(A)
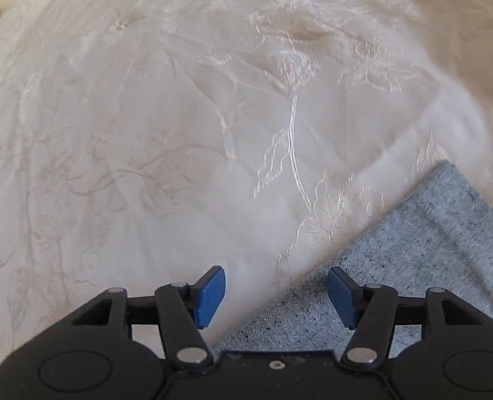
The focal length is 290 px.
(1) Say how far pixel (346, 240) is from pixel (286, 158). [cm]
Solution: 7.1
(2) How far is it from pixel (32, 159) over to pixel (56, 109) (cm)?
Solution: 8.0
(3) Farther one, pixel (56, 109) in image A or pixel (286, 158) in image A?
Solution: pixel (56, 109) in image A
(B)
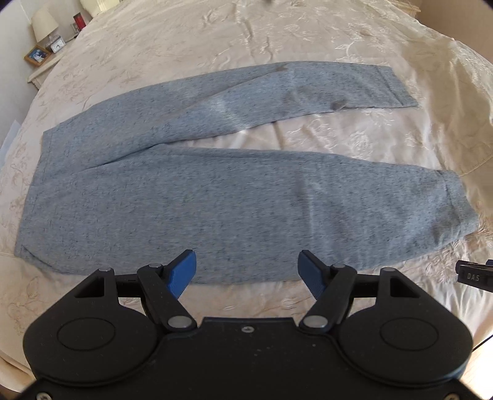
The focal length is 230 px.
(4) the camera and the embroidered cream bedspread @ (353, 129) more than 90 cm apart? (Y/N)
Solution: N
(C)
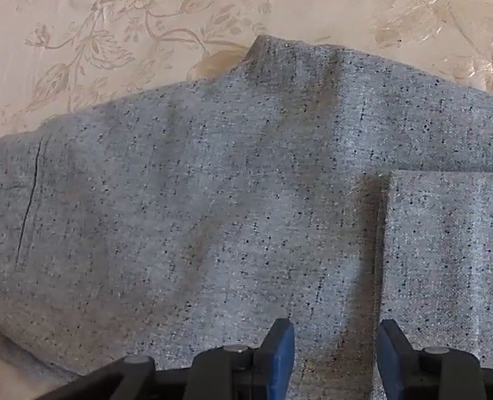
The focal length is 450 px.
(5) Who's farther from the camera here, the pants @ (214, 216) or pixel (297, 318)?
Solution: pants @ (214, 216)
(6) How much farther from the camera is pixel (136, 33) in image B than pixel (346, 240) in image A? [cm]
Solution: 44.7
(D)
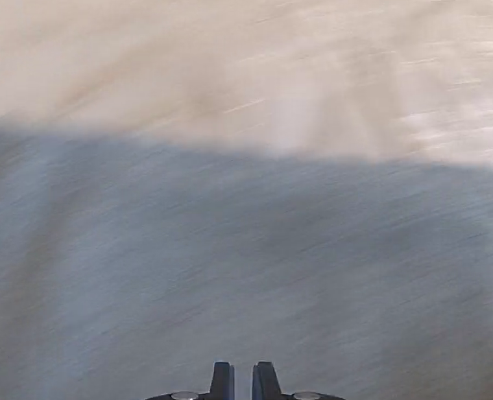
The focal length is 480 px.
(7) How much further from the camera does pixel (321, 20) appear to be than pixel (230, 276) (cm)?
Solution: 13.2
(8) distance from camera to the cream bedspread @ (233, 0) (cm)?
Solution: 36.8
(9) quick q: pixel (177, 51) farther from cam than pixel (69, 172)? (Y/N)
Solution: Y
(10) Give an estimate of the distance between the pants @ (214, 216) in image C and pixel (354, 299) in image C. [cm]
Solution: 9.4
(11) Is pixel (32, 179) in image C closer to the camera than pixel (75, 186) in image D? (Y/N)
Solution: N
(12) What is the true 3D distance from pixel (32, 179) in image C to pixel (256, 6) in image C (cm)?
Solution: 22.9
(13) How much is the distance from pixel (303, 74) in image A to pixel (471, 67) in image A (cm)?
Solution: 17.4
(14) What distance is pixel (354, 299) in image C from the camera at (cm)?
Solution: 22.3
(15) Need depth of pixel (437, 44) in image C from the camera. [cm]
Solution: 29.4
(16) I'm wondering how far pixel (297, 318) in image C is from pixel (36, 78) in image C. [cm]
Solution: 36.7
